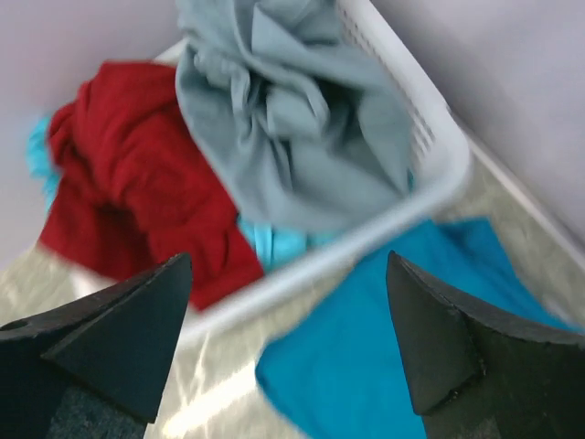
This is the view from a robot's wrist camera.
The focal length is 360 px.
1. How far is the cloth at (297, 118) from me, looking through this camera? I need it in inches. Format: JSON
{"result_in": 11.0}
